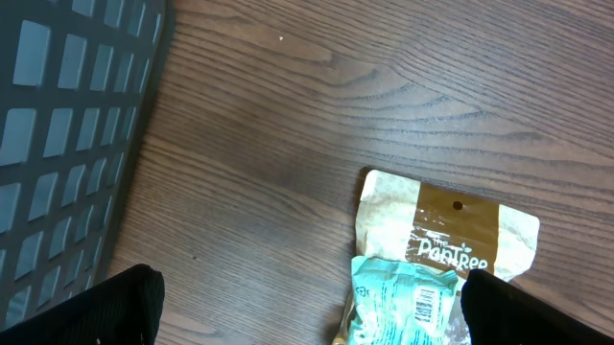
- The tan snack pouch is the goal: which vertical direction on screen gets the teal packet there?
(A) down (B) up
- B
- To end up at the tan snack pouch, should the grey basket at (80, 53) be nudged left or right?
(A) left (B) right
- B
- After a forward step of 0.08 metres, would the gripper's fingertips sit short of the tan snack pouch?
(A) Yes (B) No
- A
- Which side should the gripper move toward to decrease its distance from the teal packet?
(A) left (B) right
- B
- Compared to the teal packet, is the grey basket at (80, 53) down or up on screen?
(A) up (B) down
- A
